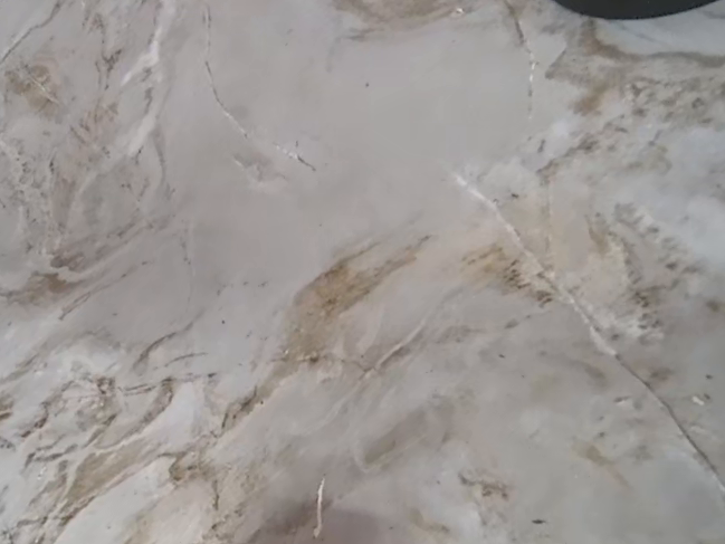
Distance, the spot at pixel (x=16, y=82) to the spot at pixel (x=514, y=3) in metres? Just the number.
0.308
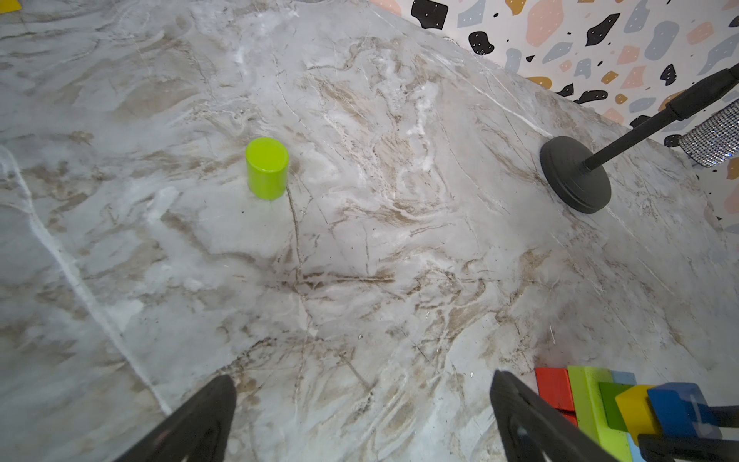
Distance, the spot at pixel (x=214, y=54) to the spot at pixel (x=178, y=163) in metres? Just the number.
0.121
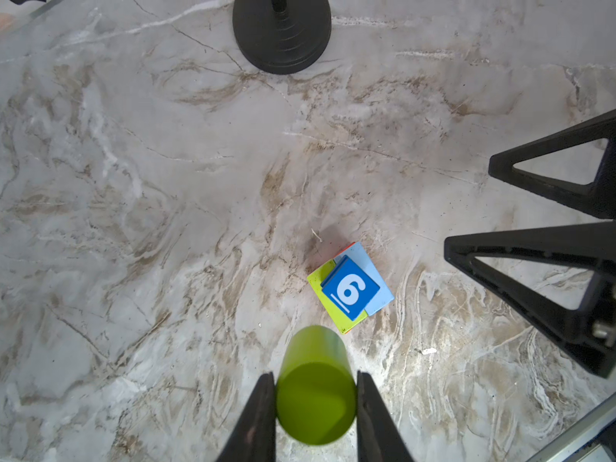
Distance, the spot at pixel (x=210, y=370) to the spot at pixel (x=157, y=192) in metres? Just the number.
0.195
